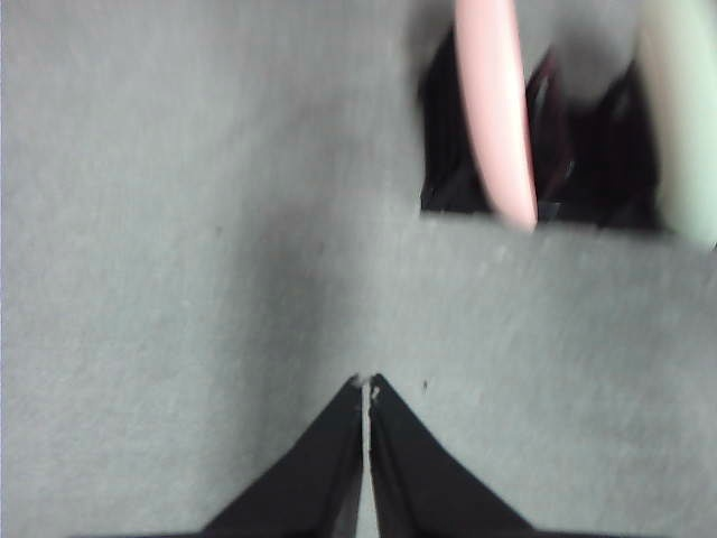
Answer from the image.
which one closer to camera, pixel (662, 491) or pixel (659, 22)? pixel (659, 22)
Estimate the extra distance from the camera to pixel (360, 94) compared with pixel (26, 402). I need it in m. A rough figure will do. about 0.12 m
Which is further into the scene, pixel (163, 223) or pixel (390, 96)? pixel (390, 96)
